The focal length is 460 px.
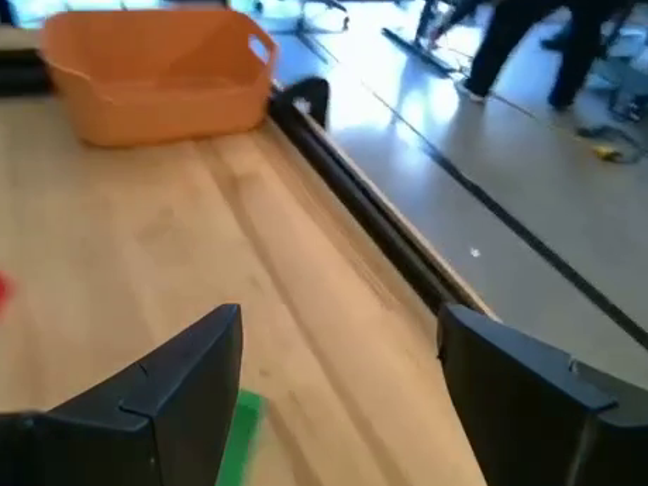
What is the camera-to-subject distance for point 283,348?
0.289 metres

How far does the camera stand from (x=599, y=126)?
2.769 metres

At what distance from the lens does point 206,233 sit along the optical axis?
1.155 feet

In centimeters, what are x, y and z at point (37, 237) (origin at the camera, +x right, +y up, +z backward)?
(-20.7, 0.4, -31.9)

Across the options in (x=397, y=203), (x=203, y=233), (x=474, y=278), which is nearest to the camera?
(x=203, y=233)

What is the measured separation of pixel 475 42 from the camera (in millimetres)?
3378

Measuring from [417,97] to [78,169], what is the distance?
252.2 cm

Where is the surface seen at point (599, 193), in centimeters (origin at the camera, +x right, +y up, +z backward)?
(129.2, 23.2, -221.0)

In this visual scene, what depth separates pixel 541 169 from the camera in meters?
2.291

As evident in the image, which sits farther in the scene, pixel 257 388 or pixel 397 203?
pixel 397 203

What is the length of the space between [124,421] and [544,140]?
9.224ft

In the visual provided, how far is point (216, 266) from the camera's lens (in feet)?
1.078

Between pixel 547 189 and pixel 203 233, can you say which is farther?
pixel 547 189

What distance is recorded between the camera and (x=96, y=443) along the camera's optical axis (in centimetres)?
4.5

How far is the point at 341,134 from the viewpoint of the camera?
87.46 inches

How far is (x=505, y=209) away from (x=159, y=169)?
1.828 m

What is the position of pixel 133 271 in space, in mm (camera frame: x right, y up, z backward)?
(-133, -20, -312)

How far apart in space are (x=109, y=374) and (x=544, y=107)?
3.098 meters

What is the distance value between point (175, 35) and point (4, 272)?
1.015ft

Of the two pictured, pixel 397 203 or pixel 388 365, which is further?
pixel 397 203

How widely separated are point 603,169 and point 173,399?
2.766 meters

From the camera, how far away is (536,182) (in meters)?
2.194

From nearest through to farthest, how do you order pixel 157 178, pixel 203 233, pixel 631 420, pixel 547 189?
1. pixel 631 420
2. pixel 203 233
3. pixel 157 178
4. pixel 547 189
